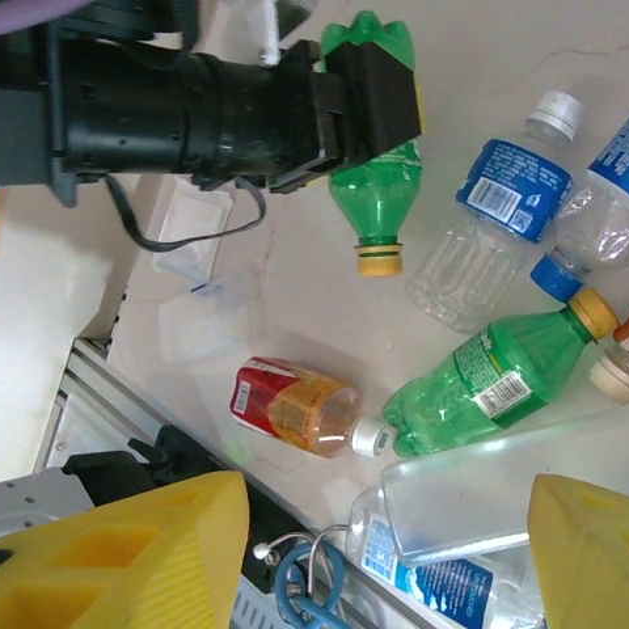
<question>If the gripper slid straight sideways into the green bottle at <510, 370>, which side of the green bottle at <510, 370>, as the camera sees it, would not take the hit, left or right?
[1] right [2] left</question>
<answer>[1]</answer>
<question>Relative to the green bottle at <510, 370>, is steering to the right a move toward or away from it?
[1] toward [2] away from</question>
<answer>[1]</answer>
